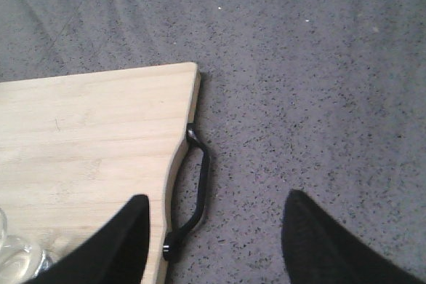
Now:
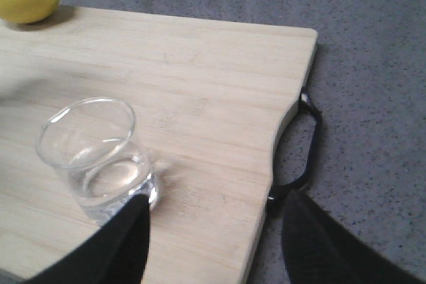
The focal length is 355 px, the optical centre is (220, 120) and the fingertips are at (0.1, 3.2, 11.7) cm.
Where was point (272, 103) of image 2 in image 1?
[160, 148]
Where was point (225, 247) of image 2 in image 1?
out of view
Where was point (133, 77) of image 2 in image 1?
[26, 153]
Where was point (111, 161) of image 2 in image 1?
[2, 260]
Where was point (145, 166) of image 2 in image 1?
[34, 255]
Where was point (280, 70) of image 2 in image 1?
[165, 111]
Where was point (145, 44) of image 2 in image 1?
[36, 113]
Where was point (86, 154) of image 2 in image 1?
out of view
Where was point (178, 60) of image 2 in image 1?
[69, 123]
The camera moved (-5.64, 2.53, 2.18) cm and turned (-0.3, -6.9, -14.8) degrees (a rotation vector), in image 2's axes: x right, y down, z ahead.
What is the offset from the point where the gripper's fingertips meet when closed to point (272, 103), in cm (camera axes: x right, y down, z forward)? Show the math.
In image 1: (160, 148)
Lens distortion: small
Corrected for the turn = (160, 148) rotated by (0.3, 6.9, 14.8) degrees = (198, 135)
Shift in x = 198 - 272 = -74 px
Pixels from centre = 198 - 220 = -22 px
Depth = (focal length * move right - pixels from centre * move ahead) / shift = (355 * (-5.64) - (-22) * 2.18) / (-74) = (-2002.2 - (-47.96)) / (-74) = -1954.24 / (-74) = 26.4 cm
Right of the camera = (x - centre x) * depth / focal length = (272 - 220) * 26.4 / 355 = 3.9 cm
Down from the camera = (y - centre y) * depth / focal length = (103 - 120) * 26.4 / 355 = -1.3 cm
From the fingertips = (right, down, depth) - fingertips = (3.9, -1.3, 26.4) - (0.1, 3.2, 11.7) = (3.8, -4.5, 14.7) cm
Is that point where the fingertips would close? no
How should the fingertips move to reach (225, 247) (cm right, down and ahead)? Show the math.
In image 1: out of view, so can't triangulate
Estimated depth ~ 18.8 cm
Right of the camera = (x - centre x) * depth / focal length = (225 - 220) * 18.8 / 355 = 0.3 cm
Down from the camera = (y - centre y) * depth / focal length = (247 - 120) * 18.8 / 355 = 6.7 cm
From the fingertips = (right, down, depth) - fingertips = (0.3, 6.7, 18.8) - (0.1, 3.2, 11.7) = (0.2, 3.5, 7.1) cm
Is that point where the fingertips would close? no
